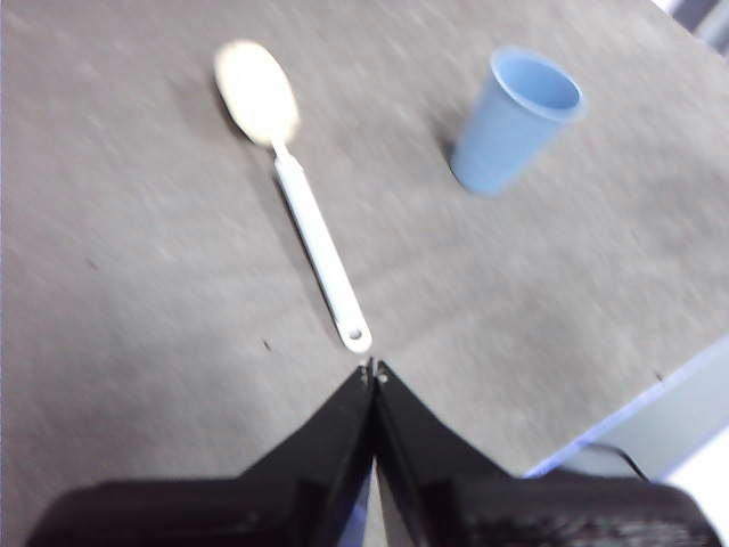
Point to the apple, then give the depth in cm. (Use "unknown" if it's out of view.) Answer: unknown
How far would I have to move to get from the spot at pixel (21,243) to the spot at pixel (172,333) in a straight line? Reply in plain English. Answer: The distance separating the spot at pixel (21,243) and the spot at pixel (172,333) is roughly 11.1 centimeters.
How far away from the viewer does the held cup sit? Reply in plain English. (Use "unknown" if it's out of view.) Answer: unknown
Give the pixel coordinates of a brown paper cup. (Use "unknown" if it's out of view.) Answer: unknown
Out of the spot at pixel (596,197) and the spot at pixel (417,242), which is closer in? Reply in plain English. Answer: Of the spot at pixel (417,242) and the spot at pixel (596,197), the one nearer the lens is the spot at pixel (417,242).
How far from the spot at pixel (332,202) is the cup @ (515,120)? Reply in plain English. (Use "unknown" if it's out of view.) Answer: Measured point to point, the cup @ (515,120) and the spot at pixel (332,202) are 16.7 centimeters apart.
